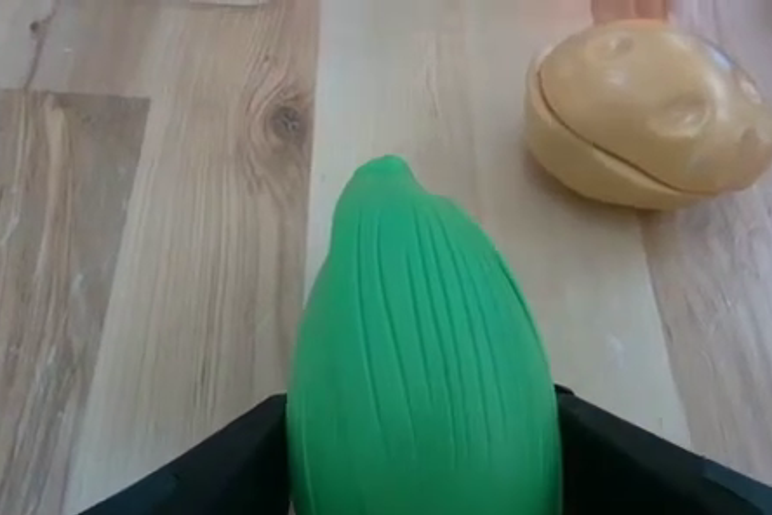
### Along the approach axis only, how far from the fingertips to the tan potato near (651, 113)?
Roughly 3.4 cm.

### How far is it from the fingertips to the green ribbed vegetable near (419, 409)?
Approximately 3.0 cm.

### what's the side-to-side gap from the fingers to the tan potato near (651, 113)
Close to 5.3 cm to the right.

